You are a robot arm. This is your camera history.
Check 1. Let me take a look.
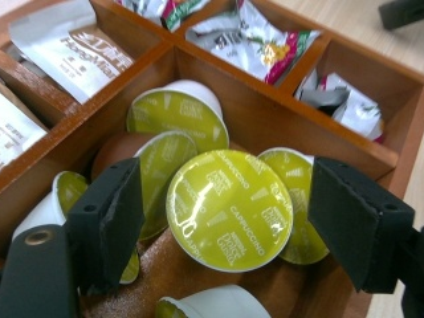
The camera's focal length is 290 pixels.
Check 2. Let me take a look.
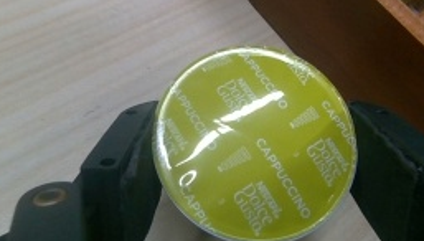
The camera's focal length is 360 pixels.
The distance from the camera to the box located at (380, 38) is 11.0 cm.
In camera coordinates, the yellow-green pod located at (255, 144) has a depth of 8.3 cm.
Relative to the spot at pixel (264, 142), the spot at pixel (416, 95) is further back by 2.6 cm.
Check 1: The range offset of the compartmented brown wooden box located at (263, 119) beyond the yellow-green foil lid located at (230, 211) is 3.1 cm.
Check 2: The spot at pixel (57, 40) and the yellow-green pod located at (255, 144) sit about 10.5 cm from each other.
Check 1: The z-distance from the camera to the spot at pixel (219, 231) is 11.4 cm.
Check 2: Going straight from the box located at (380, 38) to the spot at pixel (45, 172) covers 12.0 cm.
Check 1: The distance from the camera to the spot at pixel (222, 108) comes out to 15.9 cm.
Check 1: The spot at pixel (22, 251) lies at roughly 5.8 cm from the camera.
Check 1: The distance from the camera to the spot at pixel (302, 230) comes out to 12.8 cm.
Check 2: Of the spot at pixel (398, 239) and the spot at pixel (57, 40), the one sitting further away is the spot at pixel (57, 40).
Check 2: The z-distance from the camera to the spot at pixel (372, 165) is 8.3 cm.
